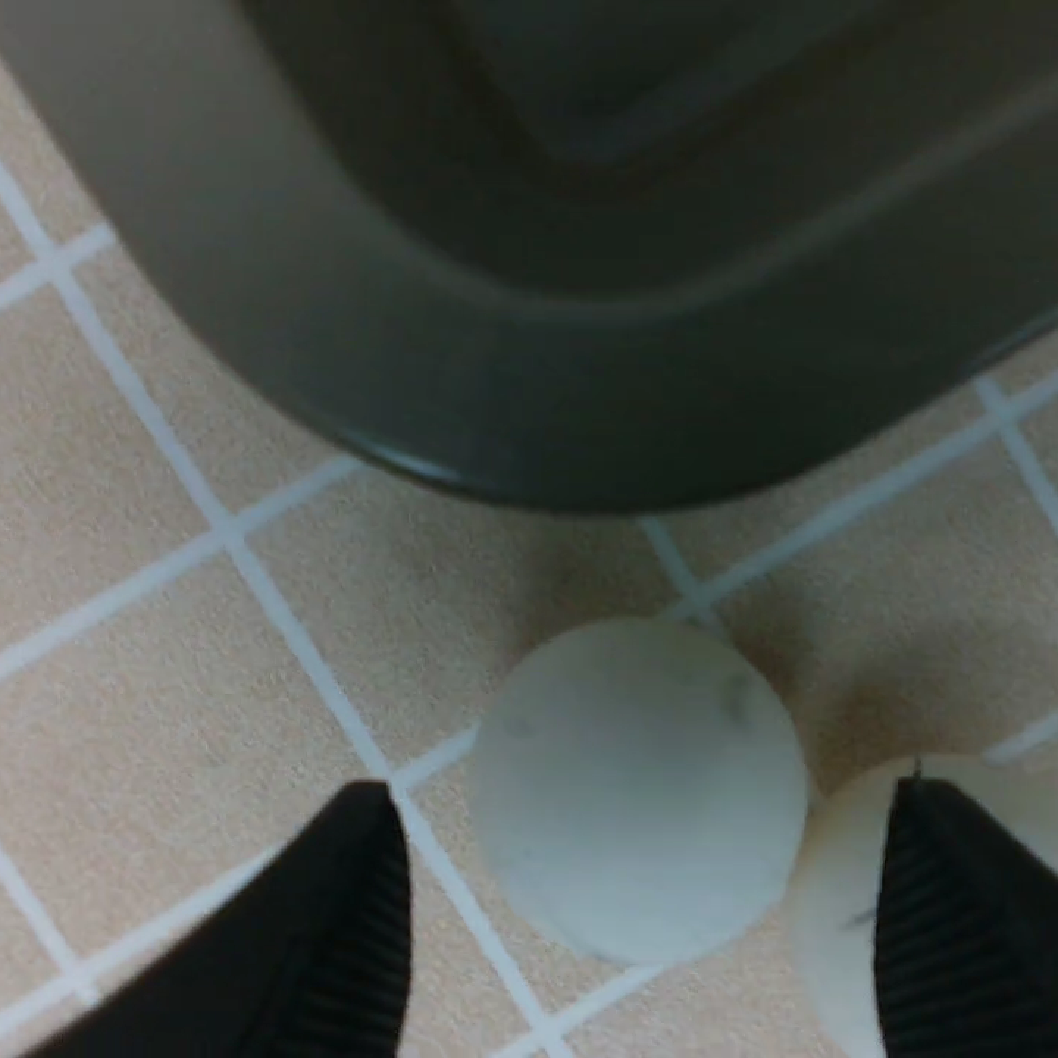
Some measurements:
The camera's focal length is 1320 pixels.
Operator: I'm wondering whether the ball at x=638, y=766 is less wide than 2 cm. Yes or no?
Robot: no
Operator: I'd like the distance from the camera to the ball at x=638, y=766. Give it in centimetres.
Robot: The range from the camera to the ball at x=638, y=766 is 14.4 cm.
